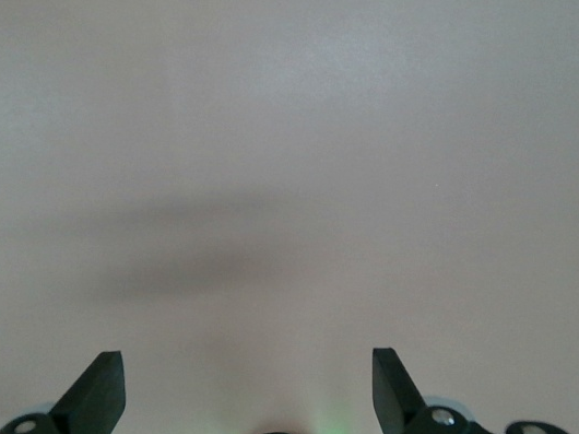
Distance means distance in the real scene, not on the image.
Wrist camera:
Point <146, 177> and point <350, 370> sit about 44 centimetres from each other.
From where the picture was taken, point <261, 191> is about 62 centimetres away.
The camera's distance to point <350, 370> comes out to 69 centimetres.
